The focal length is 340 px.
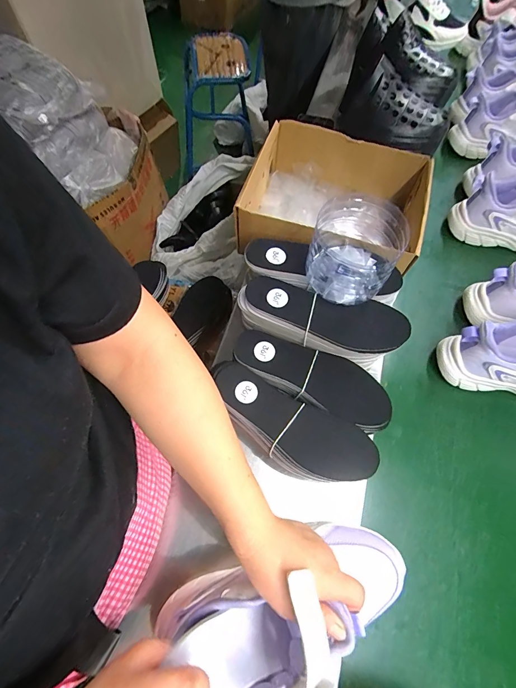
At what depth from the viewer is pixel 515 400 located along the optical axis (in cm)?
50.4

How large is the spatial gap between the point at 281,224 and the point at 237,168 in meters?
0.920

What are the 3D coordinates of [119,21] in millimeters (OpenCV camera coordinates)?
(-536, -1248, 1300)

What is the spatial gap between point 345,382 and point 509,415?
0.269 meters

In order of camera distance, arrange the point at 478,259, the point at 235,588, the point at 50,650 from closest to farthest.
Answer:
the point at 50,650, the point at 235,588, the point at 478,259

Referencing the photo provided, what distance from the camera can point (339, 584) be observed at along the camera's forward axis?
0.897 feet

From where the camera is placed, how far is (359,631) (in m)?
0.277

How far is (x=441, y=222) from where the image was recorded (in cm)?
66.3

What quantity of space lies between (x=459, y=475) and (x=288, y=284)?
356mm

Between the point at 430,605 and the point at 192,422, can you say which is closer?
the point at 192,422

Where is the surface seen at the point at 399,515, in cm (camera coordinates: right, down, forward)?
(19.0, 23.0, 45.0)

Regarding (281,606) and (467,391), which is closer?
(281,606)

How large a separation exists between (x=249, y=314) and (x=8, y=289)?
318 millimetres

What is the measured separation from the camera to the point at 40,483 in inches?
6.70

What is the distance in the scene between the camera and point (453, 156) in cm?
73.1

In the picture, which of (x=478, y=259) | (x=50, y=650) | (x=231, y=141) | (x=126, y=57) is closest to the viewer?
(x=50, y=650)

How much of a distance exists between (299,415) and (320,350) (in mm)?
94

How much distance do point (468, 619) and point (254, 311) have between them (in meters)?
0.450

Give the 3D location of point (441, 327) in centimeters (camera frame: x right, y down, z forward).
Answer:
(31.6, -2.8, 57.7)

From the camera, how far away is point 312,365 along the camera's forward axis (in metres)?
0.439

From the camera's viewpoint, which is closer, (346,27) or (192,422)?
(192,422)

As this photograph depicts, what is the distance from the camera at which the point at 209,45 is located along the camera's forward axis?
1.228 m

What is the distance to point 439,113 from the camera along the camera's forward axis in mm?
534
